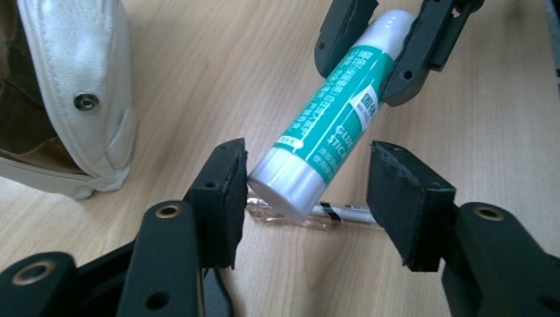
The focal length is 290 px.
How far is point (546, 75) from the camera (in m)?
0.197
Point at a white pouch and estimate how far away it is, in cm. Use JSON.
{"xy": [69, 124], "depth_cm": 13.5}
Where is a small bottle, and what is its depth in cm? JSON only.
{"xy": [291, 177], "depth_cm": 8.5}
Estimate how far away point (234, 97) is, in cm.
22.3
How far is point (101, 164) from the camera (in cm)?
16.5
